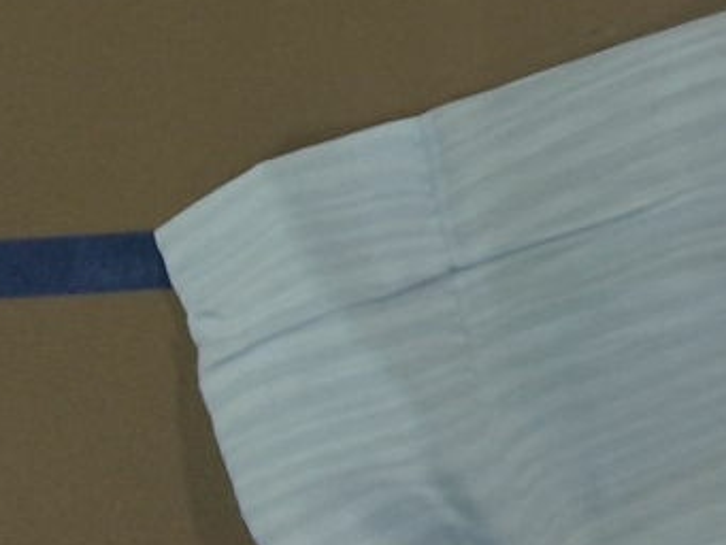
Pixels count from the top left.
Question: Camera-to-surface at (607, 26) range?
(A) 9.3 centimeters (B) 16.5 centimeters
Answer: (B) 16.5 centimeters

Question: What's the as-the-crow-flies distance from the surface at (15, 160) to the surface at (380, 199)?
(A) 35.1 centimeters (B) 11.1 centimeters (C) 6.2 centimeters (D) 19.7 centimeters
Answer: (C) 6.2 centimeters

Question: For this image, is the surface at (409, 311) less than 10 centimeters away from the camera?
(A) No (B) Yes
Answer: (A) No

